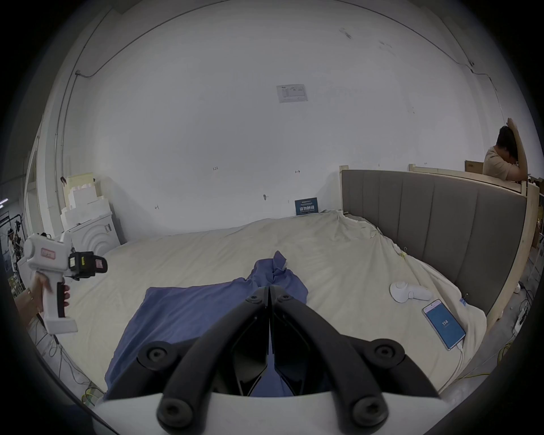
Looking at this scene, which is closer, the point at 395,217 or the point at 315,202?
the point at 395,217

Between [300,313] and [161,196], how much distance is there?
1.504 meters

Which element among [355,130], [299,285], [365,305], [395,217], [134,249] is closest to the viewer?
[365,305]

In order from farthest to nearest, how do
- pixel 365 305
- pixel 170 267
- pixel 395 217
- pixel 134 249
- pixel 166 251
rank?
pixel 134 249, pixel 166 251, pixel 170 267, pixel 395 217, pixel 365 305

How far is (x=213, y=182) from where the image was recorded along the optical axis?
1172mm

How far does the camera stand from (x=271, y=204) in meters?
1.228

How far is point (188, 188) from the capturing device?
1176 mm

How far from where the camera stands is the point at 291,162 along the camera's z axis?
3.761 ft

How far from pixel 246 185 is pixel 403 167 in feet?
4.802

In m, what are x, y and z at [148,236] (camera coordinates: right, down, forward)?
(-1.210, 0.177, 1.271)

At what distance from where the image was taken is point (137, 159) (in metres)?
1.078

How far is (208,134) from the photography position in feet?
3.508

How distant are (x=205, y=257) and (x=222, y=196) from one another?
0.582 m

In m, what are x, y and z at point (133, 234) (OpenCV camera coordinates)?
(-1.446, 0.168, 1.268)

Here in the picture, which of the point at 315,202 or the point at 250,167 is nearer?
the point at 250,167

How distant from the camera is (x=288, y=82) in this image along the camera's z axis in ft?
3.171

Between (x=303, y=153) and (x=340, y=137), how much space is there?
0.346 m

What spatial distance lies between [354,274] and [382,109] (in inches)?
58.23

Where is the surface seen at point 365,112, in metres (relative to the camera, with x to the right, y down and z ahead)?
(0.791, -0.901, 1.026)

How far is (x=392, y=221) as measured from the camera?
1.823ft

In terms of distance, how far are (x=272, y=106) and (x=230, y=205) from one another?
0.830m

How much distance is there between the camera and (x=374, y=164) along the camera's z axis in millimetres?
1153

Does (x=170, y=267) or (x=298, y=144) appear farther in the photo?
(x=298, y=144)
